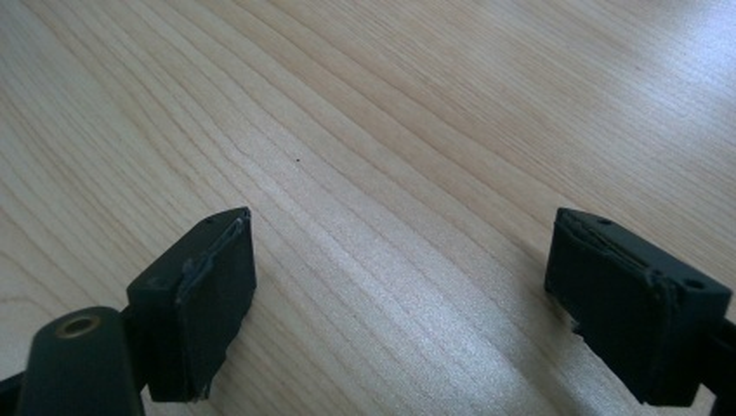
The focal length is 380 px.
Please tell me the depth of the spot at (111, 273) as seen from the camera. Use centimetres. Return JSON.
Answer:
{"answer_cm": 10.4}
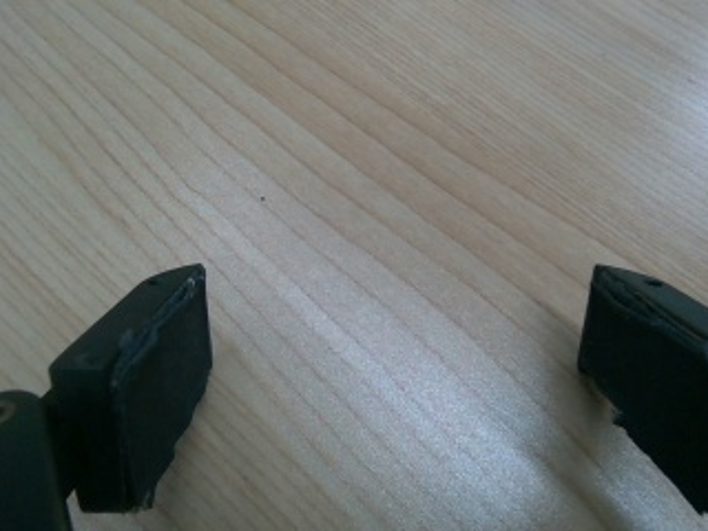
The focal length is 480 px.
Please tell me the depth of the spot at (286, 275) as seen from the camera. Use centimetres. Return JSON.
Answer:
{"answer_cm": 11.3}
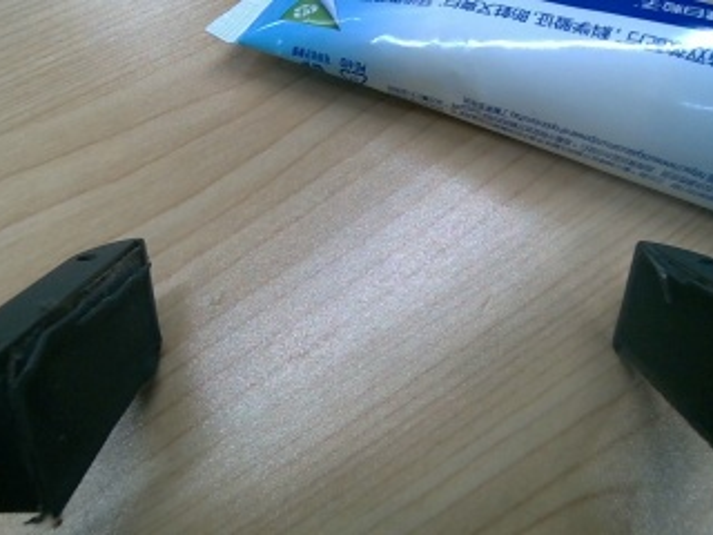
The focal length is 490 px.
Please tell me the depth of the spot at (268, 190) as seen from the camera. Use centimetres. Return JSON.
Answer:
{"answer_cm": 11.3}
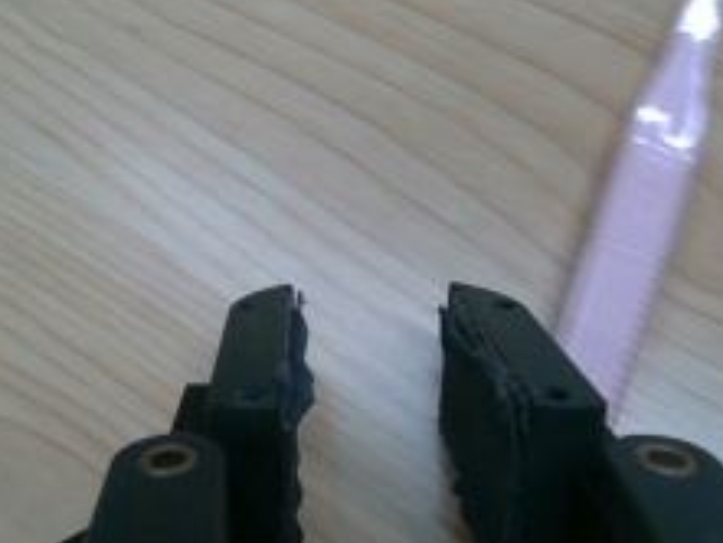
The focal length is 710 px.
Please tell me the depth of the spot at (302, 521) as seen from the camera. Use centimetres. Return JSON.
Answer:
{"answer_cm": 10.8}
